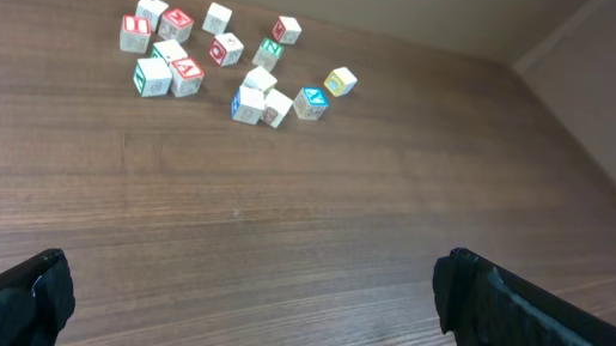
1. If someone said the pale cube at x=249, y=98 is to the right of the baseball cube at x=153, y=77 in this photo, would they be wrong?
no
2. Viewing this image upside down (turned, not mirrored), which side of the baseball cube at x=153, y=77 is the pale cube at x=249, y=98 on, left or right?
left
